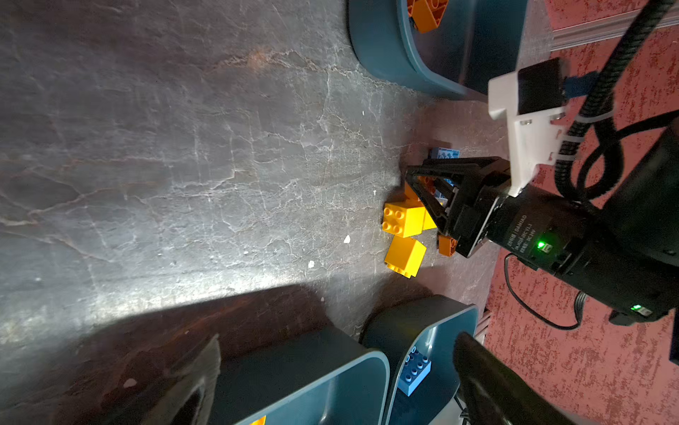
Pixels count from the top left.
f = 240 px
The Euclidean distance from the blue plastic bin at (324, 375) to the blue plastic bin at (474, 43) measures 40.3 cm.
